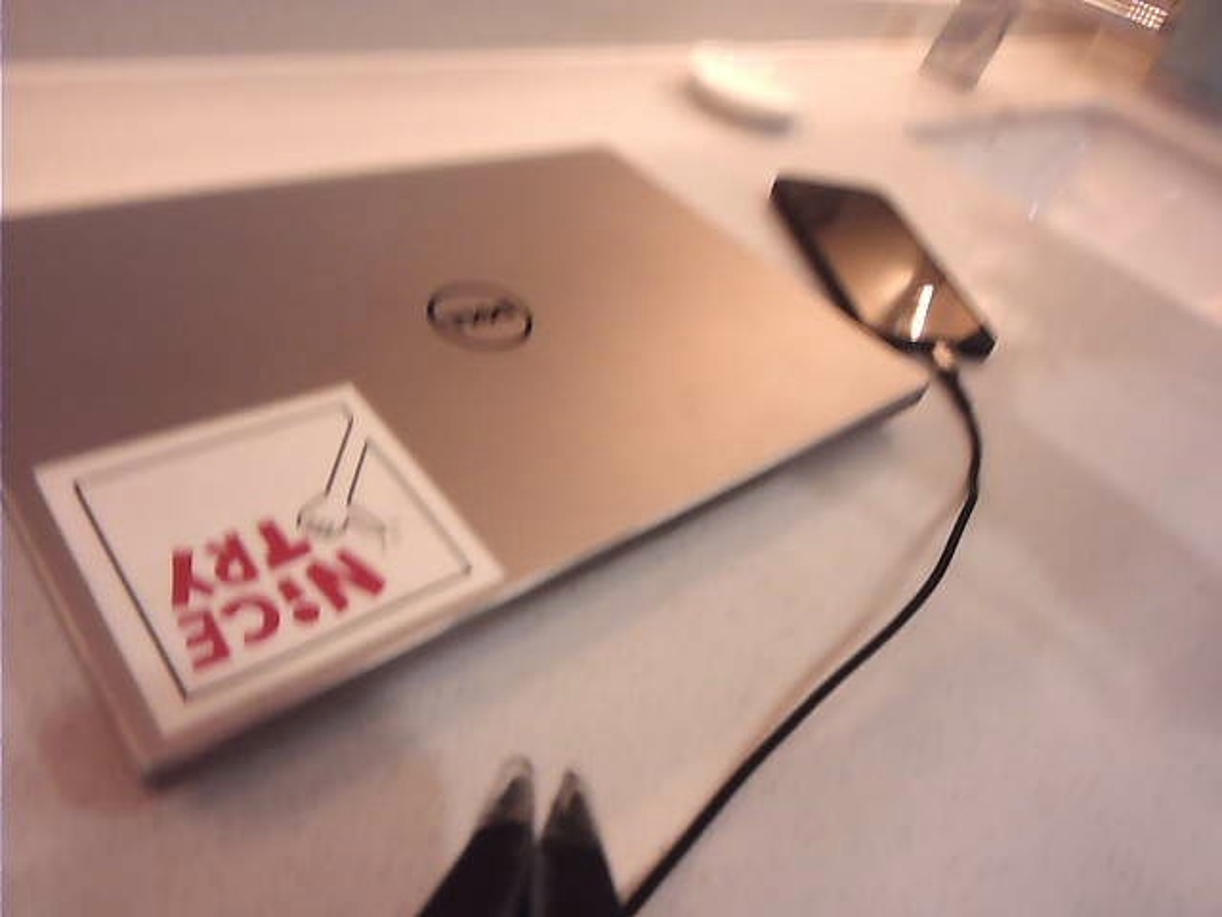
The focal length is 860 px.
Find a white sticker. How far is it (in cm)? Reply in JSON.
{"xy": [252, 545], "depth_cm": 23.2}
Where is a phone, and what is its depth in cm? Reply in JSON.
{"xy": [875, 268], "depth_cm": 47.8}
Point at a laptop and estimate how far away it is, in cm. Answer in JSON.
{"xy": [319, 419], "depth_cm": 27.2}
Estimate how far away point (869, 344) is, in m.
0.388
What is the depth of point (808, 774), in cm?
24.7
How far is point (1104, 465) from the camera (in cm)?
40.8
